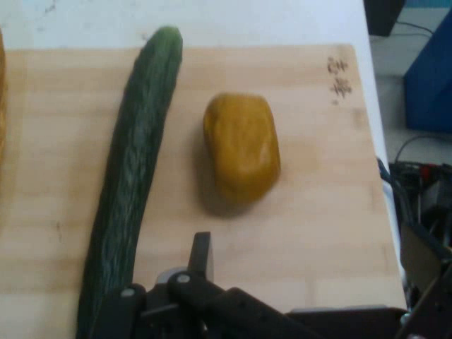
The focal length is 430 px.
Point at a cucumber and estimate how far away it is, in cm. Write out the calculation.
Location: (131, 183)
Endpoints: (105, 172), (151, 183)
Apparent size = √((151 − 105)² + (183 − 172)²) = 47 px
Physical size ≈ 3.6 cm
Distance from the camera = focal length × physical size / apparent size = 430 × 3.6 / 47 = 32.9 cm
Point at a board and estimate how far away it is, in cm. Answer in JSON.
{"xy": [325, 212], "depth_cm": 35.3}
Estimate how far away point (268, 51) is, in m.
0.422
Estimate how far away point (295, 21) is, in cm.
45.5
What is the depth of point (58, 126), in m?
0.381
